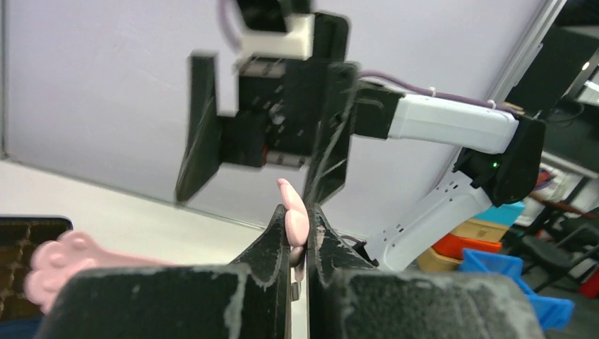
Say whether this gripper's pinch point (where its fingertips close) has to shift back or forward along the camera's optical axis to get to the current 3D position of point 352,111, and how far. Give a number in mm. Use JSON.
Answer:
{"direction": "forward", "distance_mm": 93}

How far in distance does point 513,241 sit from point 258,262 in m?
3.176

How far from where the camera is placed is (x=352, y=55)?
2.159 ft

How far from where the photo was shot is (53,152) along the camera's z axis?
68.7 centimetres

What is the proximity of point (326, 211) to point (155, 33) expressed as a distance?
0.564 m

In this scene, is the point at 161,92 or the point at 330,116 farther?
the point at 161,92

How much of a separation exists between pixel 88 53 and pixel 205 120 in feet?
1.828

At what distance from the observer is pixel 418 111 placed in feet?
1.173

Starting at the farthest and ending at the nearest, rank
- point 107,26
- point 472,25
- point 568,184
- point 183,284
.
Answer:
point 568,184
point 472,25
point 107,26
point 183,284

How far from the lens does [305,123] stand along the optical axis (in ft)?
0.868

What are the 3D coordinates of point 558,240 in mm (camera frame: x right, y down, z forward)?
(2264, 623, 2692)

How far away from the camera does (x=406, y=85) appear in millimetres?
690

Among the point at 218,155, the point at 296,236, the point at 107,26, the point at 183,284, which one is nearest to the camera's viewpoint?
the point at 183,284

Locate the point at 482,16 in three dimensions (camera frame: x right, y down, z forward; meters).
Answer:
(0.381, -0.331, 0.648)

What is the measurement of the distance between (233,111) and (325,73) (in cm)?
48.0

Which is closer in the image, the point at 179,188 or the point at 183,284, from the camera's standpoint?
the point at 183,284

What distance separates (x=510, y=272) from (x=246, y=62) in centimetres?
88.8

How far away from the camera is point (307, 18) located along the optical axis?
0.251 metres

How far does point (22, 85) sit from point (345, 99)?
2.440 ft

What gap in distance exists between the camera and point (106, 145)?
691 millimetres

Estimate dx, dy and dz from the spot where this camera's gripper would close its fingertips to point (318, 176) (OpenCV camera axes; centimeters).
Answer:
(1.1, -1.4, 6.4)

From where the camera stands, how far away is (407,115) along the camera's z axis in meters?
0.354

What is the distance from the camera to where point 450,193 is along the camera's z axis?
454mm

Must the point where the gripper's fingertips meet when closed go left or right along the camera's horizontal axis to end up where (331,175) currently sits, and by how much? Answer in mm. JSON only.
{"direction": "right", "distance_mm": 24}

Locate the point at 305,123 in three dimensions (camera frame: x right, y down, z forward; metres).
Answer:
(0.001, -0.041, 0.264)

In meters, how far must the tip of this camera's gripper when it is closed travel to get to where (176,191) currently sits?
0.112

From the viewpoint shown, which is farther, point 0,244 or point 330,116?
point 0,244
